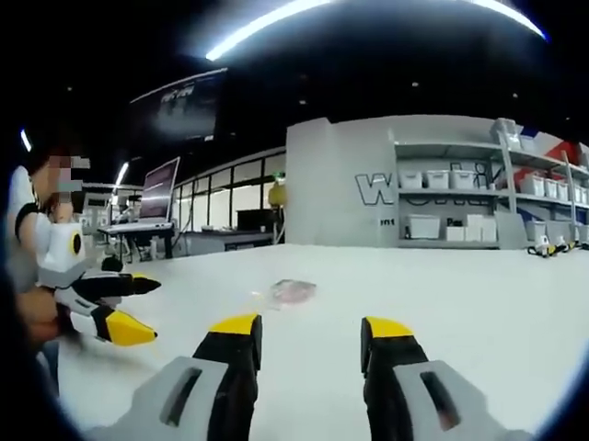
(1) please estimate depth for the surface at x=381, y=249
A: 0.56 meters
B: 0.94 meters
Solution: B
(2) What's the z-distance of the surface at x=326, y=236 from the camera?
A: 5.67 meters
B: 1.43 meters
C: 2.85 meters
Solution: B
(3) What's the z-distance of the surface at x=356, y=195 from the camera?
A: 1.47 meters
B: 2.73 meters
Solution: B
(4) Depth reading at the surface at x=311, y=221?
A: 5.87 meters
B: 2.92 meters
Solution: B
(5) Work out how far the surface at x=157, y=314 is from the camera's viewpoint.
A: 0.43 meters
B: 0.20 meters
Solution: B
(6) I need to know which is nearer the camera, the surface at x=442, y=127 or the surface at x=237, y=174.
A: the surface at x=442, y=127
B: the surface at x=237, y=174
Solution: A
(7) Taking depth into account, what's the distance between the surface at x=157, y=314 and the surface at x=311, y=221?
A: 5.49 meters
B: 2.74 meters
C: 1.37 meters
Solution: B
